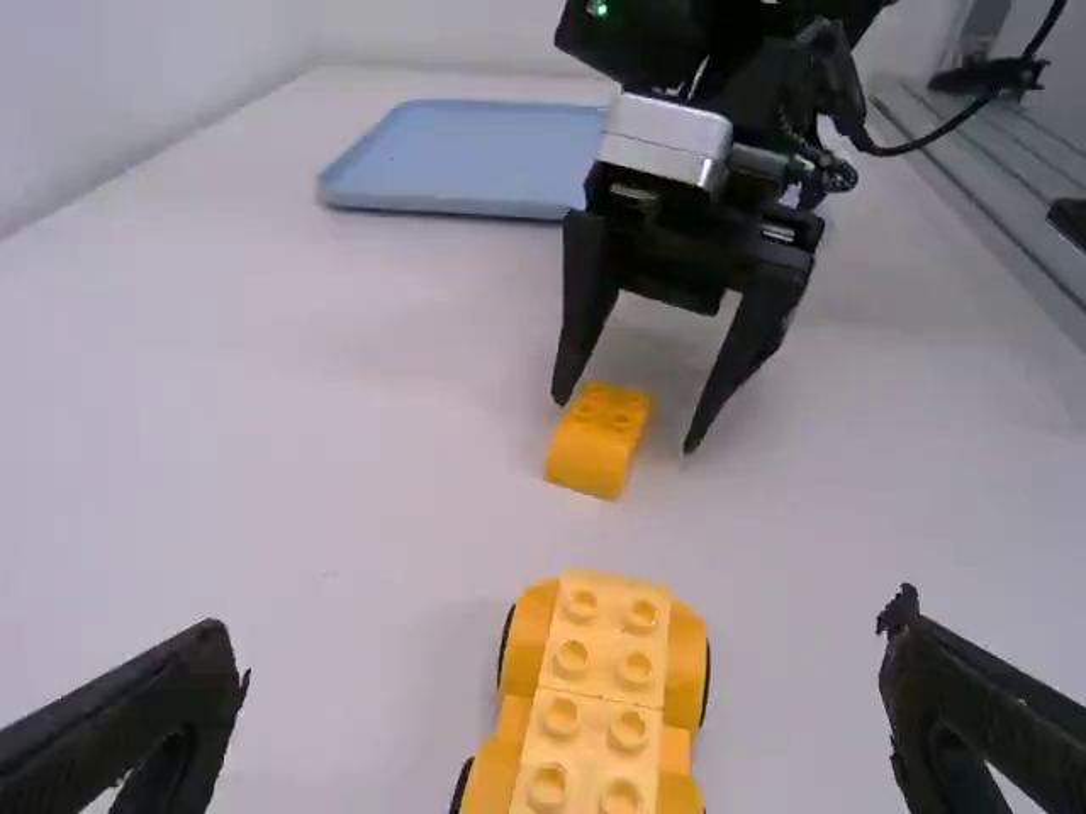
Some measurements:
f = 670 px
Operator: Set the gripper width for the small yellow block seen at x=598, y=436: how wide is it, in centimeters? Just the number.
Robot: 3.3
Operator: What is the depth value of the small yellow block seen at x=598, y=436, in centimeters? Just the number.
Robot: 26.7
